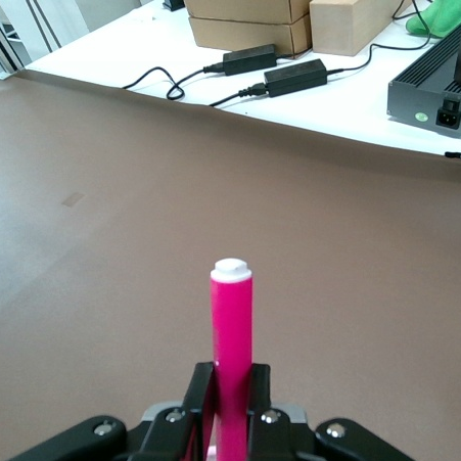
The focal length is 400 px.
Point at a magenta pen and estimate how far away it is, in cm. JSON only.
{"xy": [230, 276], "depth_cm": 13.5}
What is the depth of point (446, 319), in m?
0.356
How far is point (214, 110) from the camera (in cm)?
70.4
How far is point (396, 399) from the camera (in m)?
0.317
